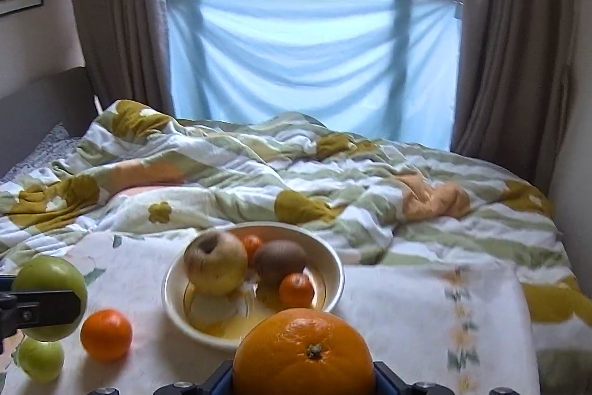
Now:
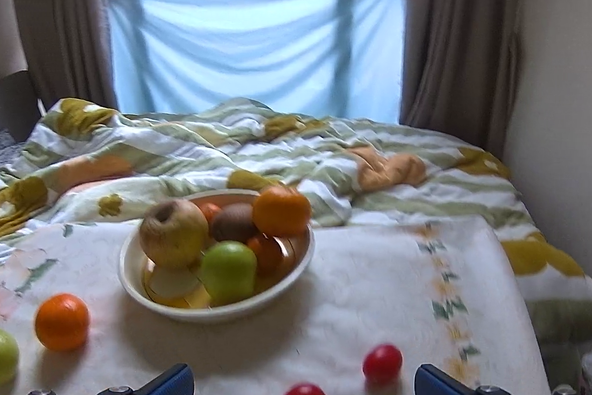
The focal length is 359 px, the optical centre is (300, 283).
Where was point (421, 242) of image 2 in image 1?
[448, 289]
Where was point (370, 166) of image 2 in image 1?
[416, 195]
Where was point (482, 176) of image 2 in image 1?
[525, 213]
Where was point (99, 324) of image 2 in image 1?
[140, 340]
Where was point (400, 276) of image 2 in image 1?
[422, 323]
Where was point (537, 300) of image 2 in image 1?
[558, 349]
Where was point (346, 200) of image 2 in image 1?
[388, 229]
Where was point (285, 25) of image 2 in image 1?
[342, 42]
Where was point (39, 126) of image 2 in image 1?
[94, 125]
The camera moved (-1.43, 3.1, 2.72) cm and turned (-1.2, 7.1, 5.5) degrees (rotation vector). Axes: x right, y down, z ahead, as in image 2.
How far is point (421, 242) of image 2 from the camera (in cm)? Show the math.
In image 1: (448, 289)
Lens distortion: too large to triangulate
Depth by eye: about 39.7 cm
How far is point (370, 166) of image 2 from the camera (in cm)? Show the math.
In image 1: (416, 195)
Lens distortion: too large to triangulate
Depth by eye: about 86.4 cm
